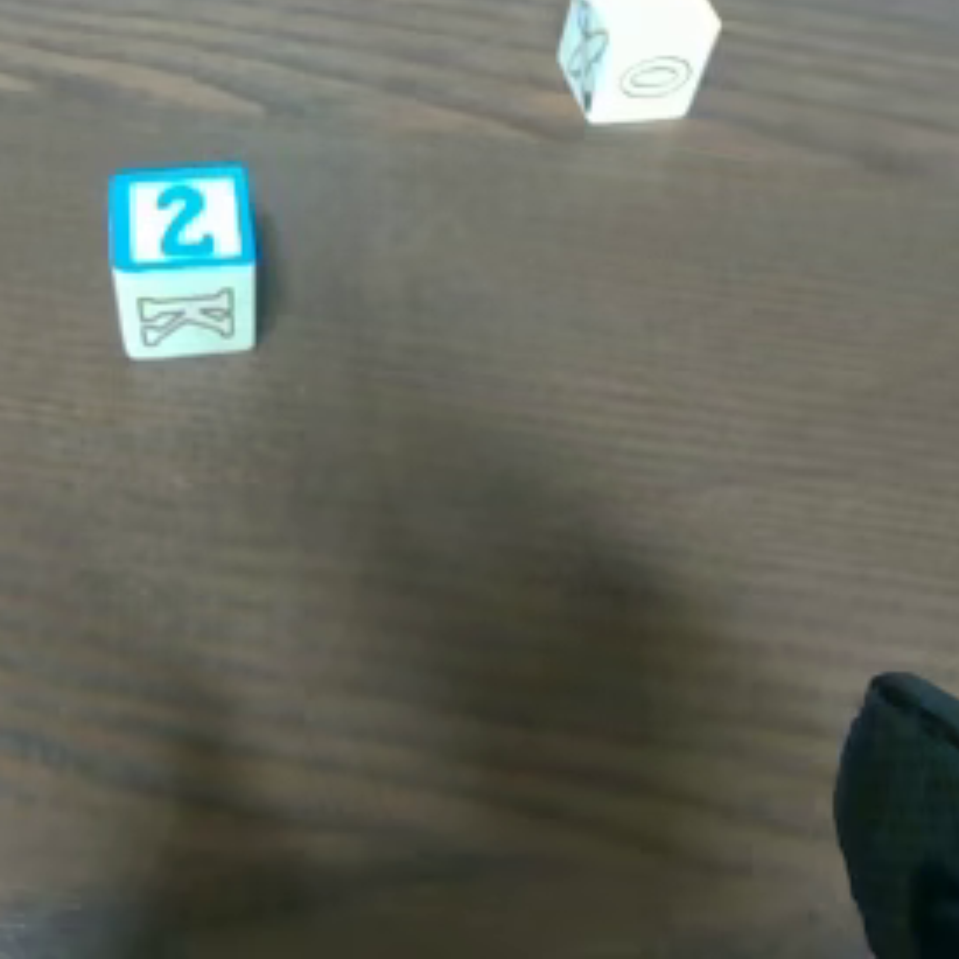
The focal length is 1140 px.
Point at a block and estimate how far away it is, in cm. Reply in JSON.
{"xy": [642, 29], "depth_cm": 29.0}
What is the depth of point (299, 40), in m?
0.327
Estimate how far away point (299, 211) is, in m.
0.286
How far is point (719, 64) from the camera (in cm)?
32.7
